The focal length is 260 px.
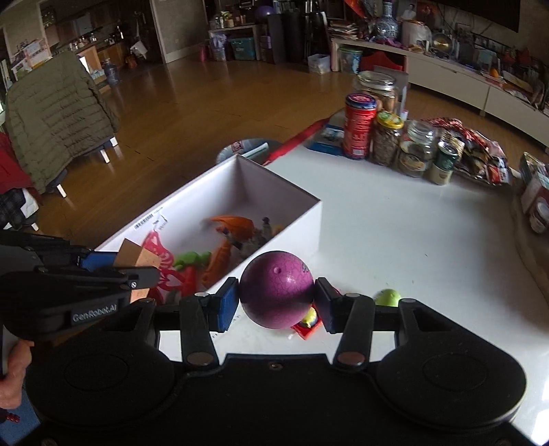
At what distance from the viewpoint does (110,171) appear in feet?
4.209

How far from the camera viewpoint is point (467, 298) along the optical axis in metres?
0.341

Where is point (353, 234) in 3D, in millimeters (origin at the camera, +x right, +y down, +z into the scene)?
(141, 17, 460)

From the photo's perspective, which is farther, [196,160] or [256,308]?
[196,160]

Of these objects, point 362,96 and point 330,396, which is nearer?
point 330,396

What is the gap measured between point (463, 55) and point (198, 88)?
8.240ft

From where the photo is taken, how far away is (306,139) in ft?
2.259

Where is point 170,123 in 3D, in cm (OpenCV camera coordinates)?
(-76.4, -71.8, 160.0)

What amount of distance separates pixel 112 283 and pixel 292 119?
1.463m

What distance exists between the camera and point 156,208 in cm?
38.6

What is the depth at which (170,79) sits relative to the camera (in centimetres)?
259.2

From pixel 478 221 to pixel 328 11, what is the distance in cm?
261.9

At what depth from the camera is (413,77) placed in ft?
5.396

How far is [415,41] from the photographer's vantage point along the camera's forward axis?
1520 millimetres

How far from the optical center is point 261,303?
11.7cm

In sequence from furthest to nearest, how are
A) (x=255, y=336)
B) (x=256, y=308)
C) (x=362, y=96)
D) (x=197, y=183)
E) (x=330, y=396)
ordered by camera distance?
(x=362, y=96)
(x=197, y=183)
(x=255, y=336)
(x=256, y=308)
(x=330, y=396)

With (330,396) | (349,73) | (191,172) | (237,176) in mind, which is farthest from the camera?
(349,73)

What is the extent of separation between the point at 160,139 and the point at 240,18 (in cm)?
216.0

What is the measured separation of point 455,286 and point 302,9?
2957 mm

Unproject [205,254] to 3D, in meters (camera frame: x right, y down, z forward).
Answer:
(-0.124, 0.050, 0.423)

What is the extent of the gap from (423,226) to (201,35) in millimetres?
4943

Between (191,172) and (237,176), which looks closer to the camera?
(237,176)

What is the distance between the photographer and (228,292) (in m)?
0.115
